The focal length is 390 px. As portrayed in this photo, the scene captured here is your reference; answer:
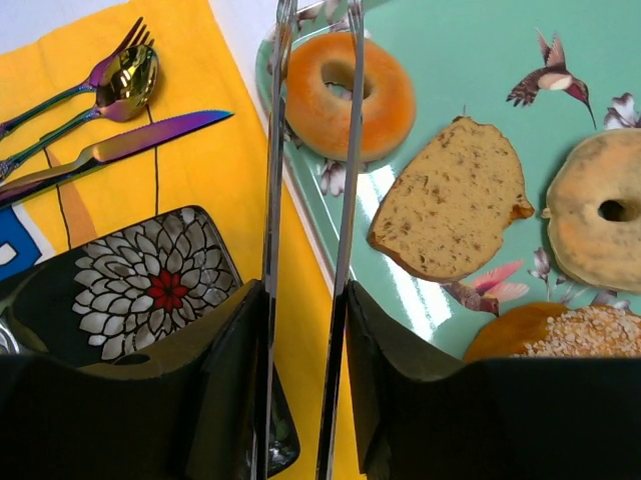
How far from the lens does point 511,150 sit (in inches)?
10.26

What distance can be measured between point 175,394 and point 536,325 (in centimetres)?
23.1

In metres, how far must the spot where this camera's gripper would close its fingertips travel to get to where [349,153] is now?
0.132

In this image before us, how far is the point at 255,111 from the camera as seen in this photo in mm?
291

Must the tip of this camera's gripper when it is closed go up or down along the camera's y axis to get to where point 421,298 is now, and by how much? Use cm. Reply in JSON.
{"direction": "down", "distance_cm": 2.1}

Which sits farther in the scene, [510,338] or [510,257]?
[510,257]

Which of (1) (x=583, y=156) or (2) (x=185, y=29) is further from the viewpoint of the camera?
(2) (x=185, y=29)

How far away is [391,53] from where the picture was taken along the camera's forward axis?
0.952ft

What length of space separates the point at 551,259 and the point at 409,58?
0.180m

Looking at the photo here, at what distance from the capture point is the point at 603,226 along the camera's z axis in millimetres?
250

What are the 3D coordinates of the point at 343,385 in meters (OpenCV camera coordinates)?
(0.016, 0.098, 0.274)

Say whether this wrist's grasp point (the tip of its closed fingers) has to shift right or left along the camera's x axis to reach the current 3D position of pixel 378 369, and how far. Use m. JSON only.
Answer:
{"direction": "right", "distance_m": 0.017}

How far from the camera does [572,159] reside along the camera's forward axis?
0.863 feet

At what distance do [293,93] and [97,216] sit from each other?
0.565 feet

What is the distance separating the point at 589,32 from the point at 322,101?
211 mm

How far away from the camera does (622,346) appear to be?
0.661 feet

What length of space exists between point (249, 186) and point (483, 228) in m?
0.165

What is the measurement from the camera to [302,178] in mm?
286

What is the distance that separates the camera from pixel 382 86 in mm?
252

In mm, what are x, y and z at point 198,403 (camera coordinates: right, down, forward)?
(-22, 29, 71)

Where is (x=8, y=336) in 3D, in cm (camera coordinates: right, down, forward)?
(-22.3, 6.5, 27.6)

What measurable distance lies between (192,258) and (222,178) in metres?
0.062

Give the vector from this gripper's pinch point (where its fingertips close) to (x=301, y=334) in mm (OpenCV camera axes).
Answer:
(-7, 46, 129)

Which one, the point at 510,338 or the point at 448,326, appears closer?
the point at 510,338

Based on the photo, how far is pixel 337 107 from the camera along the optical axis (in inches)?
9.92
